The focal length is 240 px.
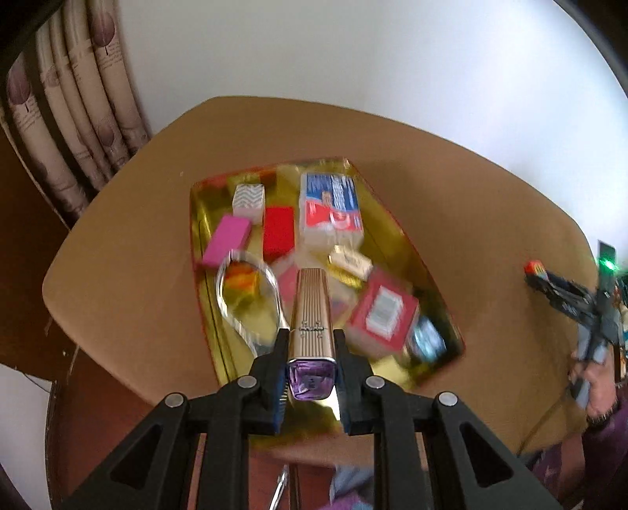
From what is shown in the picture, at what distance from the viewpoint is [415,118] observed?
422 millimetres

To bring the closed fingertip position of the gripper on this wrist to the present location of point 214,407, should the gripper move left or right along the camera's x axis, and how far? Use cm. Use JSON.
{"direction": "left", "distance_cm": 3.0}

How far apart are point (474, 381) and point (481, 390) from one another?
0.014 metres

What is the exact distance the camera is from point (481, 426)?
48 millimetres

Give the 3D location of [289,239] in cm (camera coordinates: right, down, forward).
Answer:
(-1.7, -2.6, 21.6)

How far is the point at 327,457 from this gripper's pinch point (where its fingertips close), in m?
0.115

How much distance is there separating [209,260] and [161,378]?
0.384 feet

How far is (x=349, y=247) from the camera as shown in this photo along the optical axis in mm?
216

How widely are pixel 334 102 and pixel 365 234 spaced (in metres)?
0.404

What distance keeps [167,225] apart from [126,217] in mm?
79

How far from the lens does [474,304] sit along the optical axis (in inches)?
8.81

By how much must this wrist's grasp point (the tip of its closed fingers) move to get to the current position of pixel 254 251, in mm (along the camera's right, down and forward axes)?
(-52, -51, 94)

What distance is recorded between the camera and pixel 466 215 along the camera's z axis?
0.296m

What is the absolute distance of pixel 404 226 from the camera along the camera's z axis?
0.272 metres

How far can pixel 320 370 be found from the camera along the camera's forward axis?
0.309 ft

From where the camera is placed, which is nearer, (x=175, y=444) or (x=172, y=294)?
(x=175, y=444)

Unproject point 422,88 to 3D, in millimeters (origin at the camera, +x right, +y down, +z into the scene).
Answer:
(234, -374, 352)

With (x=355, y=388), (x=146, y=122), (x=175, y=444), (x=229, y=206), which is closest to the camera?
(x=175, y=444)

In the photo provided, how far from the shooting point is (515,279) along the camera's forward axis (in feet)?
0.819

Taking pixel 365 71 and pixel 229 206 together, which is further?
pixel 365 71

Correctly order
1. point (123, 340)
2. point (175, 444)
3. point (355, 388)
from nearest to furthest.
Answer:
1. point (175, 444)
2. point (355, 388)
3. point (123, 340)

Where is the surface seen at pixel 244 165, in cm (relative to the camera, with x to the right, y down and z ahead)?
(-9.2, -14.6, 31.1)

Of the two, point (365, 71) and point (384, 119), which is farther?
point (384, 119)

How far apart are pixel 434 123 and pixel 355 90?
0.191m

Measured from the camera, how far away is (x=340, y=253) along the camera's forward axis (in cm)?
21.4

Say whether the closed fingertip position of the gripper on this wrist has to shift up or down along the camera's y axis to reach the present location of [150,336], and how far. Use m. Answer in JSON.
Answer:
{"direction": "down", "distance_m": 0.029}

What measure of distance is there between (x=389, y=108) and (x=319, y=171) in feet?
1.132
